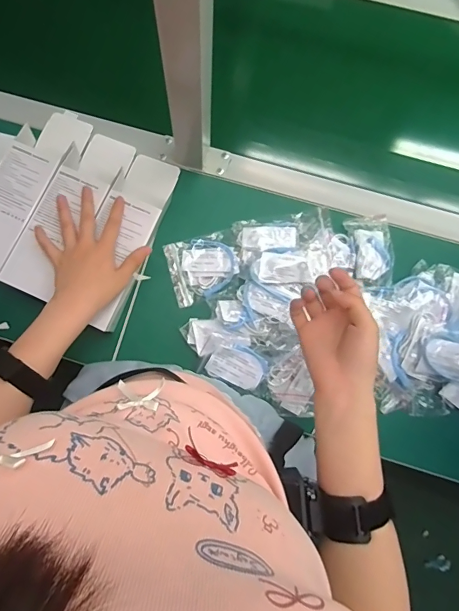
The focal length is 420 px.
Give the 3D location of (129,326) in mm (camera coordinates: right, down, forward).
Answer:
(-134, 26, 555)

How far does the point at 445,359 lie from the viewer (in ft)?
1.726

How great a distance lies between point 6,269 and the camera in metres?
0.481

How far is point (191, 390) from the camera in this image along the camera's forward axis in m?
0.386

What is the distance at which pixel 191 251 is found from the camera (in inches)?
22.27

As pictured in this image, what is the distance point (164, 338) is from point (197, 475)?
30.8 cm

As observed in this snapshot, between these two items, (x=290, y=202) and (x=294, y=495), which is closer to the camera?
(x=294, y=495)

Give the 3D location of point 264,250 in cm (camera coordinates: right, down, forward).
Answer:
(4.5, -7.5, 55.7)

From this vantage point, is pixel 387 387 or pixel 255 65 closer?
pixel 387 387

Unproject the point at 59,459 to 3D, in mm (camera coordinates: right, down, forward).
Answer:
(-91, 81, 225)

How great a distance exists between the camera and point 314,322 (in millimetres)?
435

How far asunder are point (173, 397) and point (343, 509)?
0.171 meters

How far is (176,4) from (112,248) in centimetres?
26.1

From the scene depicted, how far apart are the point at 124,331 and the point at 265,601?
39.8cm

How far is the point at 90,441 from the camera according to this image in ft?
0.799

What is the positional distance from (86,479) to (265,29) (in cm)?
88.6

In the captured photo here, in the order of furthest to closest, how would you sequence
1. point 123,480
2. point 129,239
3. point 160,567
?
point 129,239 > point 123,480 > point 160,567

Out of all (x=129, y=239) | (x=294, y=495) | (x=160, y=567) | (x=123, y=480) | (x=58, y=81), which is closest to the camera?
(x=160, y=567)

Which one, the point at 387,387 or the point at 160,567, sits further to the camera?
the point at 387,387

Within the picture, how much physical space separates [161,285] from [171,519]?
0.370 m

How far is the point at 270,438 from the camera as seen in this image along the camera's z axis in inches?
18.02

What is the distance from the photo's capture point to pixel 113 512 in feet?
0.696

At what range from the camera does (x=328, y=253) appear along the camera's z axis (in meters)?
0.549
